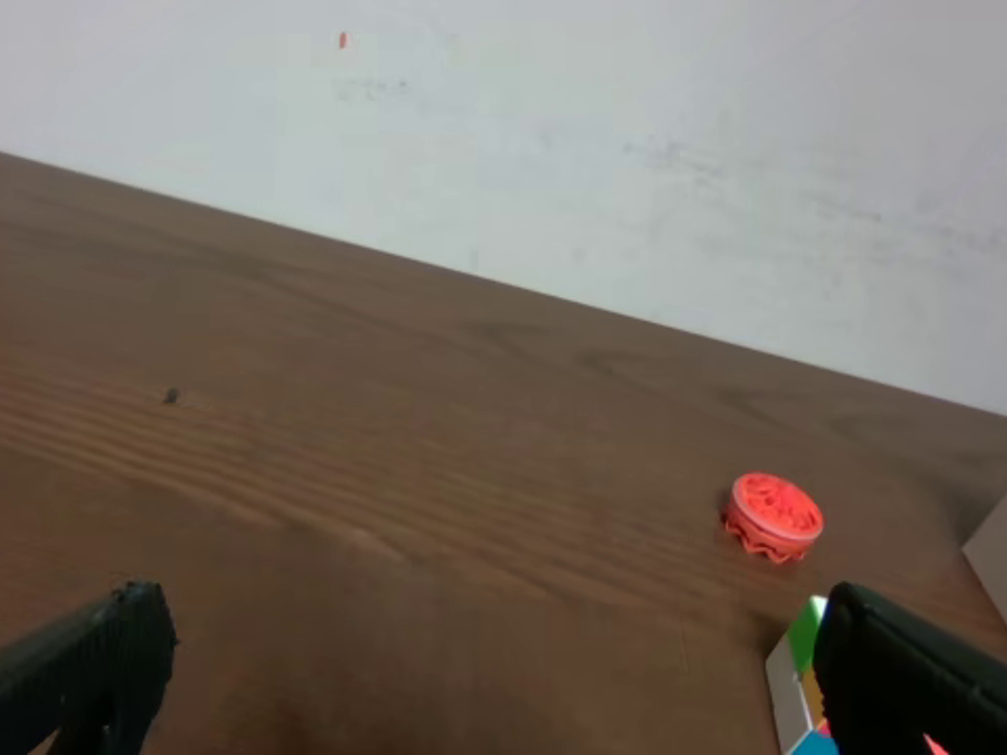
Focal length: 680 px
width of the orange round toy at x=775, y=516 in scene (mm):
50
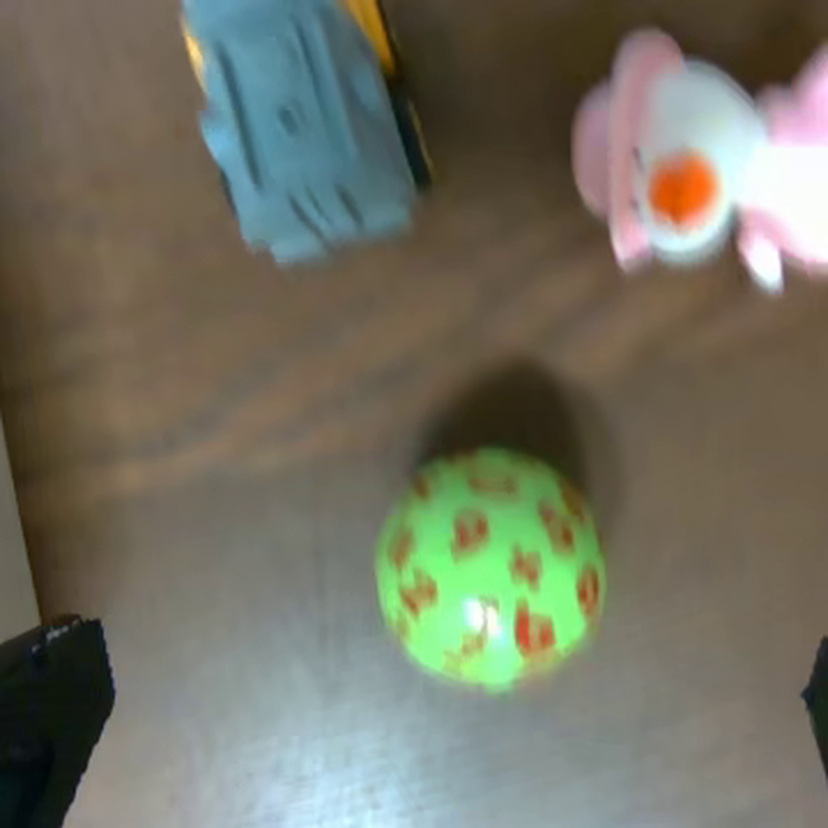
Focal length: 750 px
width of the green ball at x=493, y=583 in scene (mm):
60
